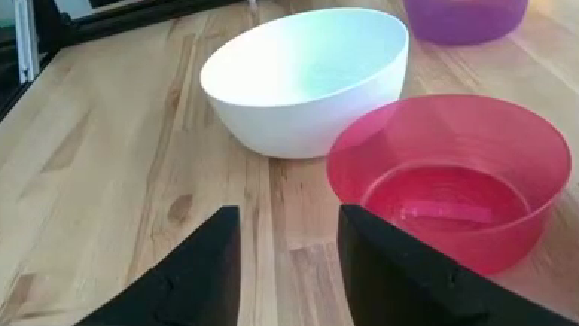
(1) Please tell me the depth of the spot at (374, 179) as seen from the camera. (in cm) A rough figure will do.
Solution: 31cm
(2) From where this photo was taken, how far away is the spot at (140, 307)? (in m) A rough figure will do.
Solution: 0.06m
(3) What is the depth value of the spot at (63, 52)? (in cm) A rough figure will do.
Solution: 69cm
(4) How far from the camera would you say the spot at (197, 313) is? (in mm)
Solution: 61mm
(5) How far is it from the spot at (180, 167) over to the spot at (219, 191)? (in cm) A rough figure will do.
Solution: 5cm
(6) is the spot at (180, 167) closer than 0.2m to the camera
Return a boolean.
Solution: false
